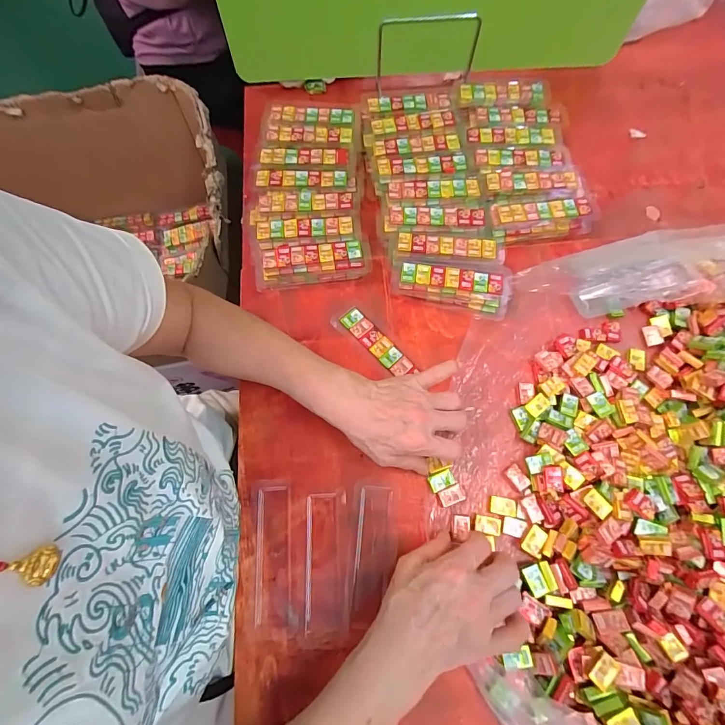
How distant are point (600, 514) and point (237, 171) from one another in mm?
1258

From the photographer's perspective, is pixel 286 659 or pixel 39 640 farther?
pixel 286 659

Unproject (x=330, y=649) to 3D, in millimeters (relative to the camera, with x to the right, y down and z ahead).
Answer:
(-29, 263, 353)

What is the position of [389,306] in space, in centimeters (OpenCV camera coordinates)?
(3.4, -7.1, 48.7)

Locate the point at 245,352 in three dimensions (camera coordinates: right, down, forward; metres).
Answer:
(-0.117, -0.010, 0.385)

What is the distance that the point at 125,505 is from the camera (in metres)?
0.238

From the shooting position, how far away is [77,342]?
0.232 meters

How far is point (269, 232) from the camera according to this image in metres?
0.487

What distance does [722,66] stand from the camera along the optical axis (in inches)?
25.16

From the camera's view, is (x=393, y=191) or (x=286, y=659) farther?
(x=393, y=191)

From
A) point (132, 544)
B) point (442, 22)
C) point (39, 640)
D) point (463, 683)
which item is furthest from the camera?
point (442, 22)

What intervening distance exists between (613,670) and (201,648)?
33.8 cm

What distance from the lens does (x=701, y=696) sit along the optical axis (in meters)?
0.325

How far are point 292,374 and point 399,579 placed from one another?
20.5 centimetres

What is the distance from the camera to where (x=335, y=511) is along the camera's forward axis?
0.398 m

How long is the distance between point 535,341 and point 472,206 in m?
0.193

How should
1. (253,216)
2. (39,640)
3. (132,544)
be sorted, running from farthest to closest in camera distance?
(253,216) > (132,544) > (39,640)

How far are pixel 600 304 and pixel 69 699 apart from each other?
56.8 centimetres

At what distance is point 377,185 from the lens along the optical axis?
541mm

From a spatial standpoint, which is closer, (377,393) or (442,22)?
(377,393)

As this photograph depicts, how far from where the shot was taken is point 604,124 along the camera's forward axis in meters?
0.605

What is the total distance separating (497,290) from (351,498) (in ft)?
0.945

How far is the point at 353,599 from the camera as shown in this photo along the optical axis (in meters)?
0.371
